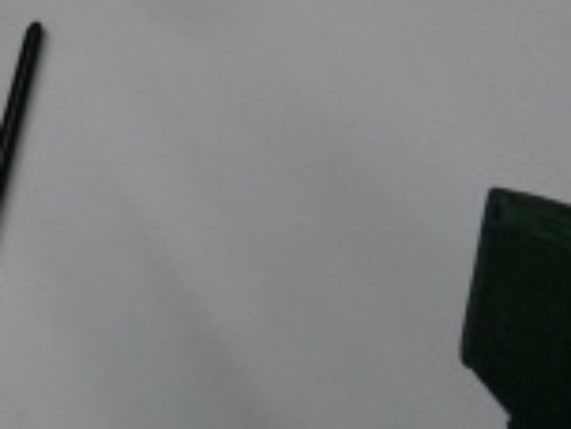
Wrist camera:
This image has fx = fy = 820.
The estimated depth of the spot at (x=460, y=88) from the camera is 308 millimeters.
The spot at (x=140, y=261) sits 261 millimeters from the camera.
The camera's distance to the spot at (x=445, y=28) comes out to 322 millimeters.
